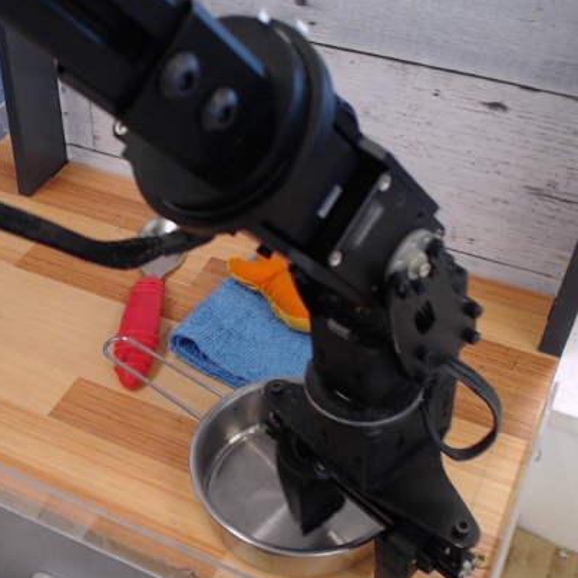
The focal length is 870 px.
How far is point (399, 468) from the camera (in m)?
0.319
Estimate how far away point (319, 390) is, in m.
0.294
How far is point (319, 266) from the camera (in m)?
0.220
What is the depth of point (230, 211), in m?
0.187
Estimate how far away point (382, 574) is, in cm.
33.8
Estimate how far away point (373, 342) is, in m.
0.260
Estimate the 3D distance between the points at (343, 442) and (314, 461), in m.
0.046
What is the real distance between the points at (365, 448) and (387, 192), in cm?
11.0
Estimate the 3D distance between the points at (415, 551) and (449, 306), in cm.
10.3
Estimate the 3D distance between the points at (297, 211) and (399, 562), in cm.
16.8
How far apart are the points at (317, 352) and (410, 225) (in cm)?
6.8
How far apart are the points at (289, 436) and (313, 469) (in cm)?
1.7
